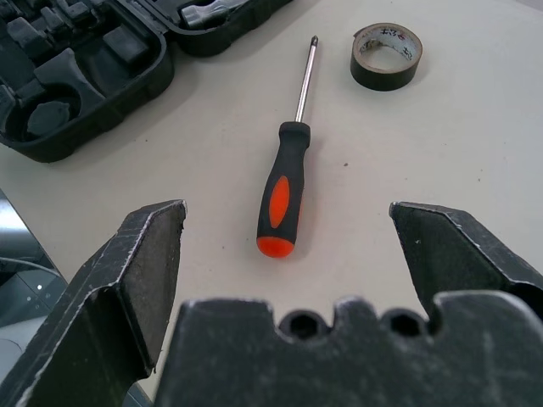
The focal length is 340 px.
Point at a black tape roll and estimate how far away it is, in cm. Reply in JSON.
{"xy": [387, 34], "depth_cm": 25.0}
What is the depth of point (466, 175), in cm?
20.8
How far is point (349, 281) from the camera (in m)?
0.189
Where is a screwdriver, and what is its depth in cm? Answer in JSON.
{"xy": [282, 199], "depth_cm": 19.6}
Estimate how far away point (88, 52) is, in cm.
28.8
